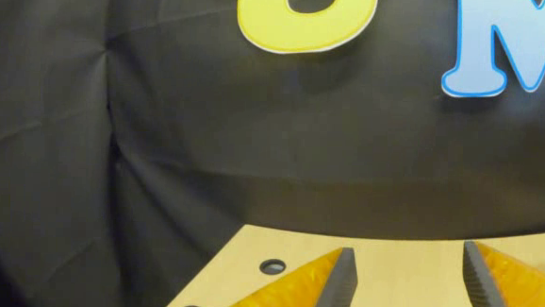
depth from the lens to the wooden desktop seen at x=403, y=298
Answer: Looks like 46.5 centimeters.
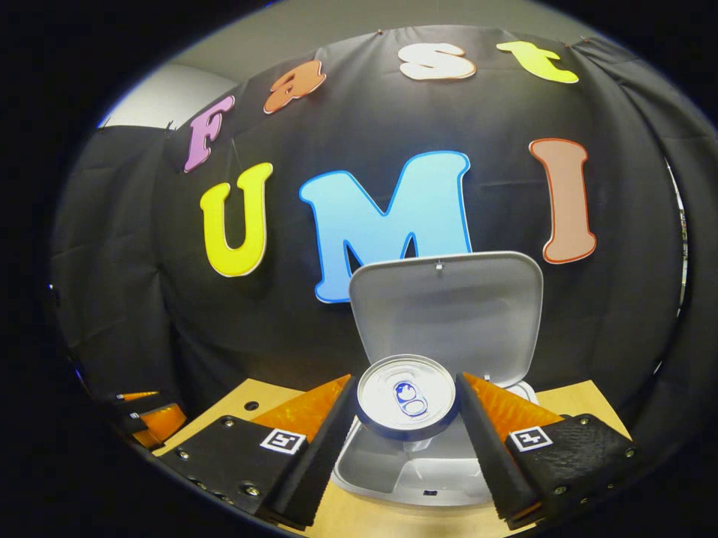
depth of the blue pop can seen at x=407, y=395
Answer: Looks like 11.6 centimeters.
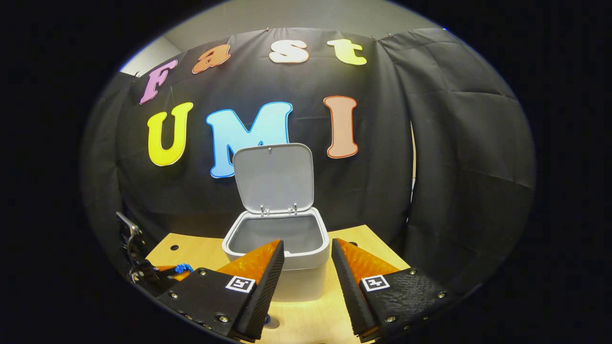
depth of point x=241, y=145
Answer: Looks like 50.9 centimeters.
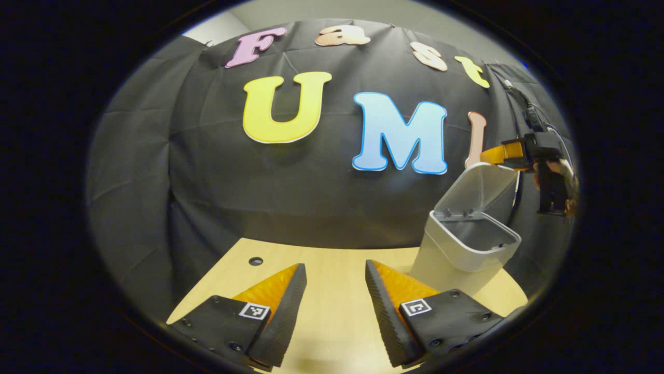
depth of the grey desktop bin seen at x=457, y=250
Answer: Looks like 22.9 centimeters.
